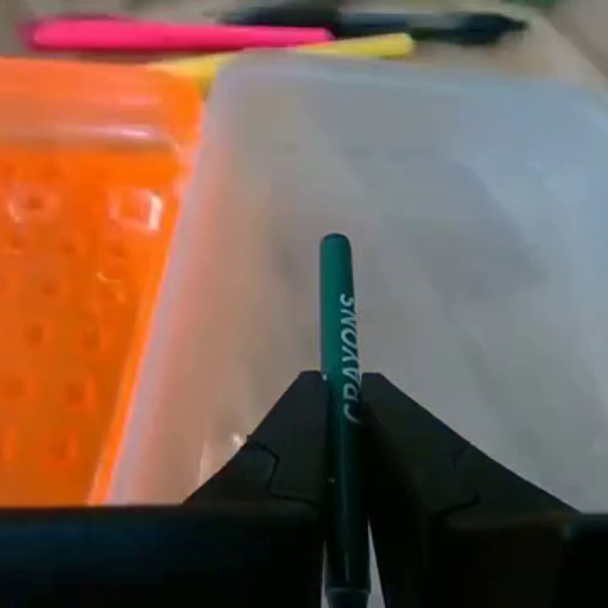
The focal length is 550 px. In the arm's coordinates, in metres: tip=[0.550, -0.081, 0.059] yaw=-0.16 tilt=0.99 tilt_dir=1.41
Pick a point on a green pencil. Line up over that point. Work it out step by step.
Green pencil: at (336, 321)
Where the gripper would land: (351, 403)
Offset right in the image: about -0.003 m
Offset up in the image: about 0.011 m
Image right, in the arm's axes = (cos(yaw), sin(yaw)) = (cos(-0.16), sin(-0.16)) = (0.987, -0.159)
Image up, in the arm's axes = (-sin(yaw), cos(yaw)) = (0.159, 0.987)
Move = offset right * image right + offset up * image up = -0.003 * (0.987, -0.159) + 0.011 * (0.159, 0.987) = (-0.001, 0.011) m
Target = tip + move = (0.550, -0.081) + (-0.001, 0.011) = (0.549, -0.070) m
Length of the move = sqrt((-0.001)^2 + 0.011^2) = 0.011 m
Lined up before the move (within 0.02 m)? 0.011 < 0.02, so yes
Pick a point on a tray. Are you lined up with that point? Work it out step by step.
Tray: at (502, 254)
Where the gripper would land: (351, 403)
Offset right in the image: about 0.060 m
Offset up in the image: about 0.080 m
Image right, in the arm's axes = (cos(yaw), sin(yaw)) = (cos(-0.16), sin(-0.16)) = (0.987, -0.159)
Image up, in the arm's axes = (-sin(yaw), cos(yaw)) = (0.159, 0.987)
Move = offset right * image right + offset up * image up = 0.060 * (0.987, -0.159) + 0.080 * (0.159, 0.987) = (0.072, 0.069) m
Target = tip + move = (0.550, -0.081) + (0.072, 0.069) = (0.622, -0.012) m
Length of the move = sqrt(0.072^2 + 0.069^2) = 0.100 m
Lined up (within 0.02 m)? 0.100 >= 0.02, so no
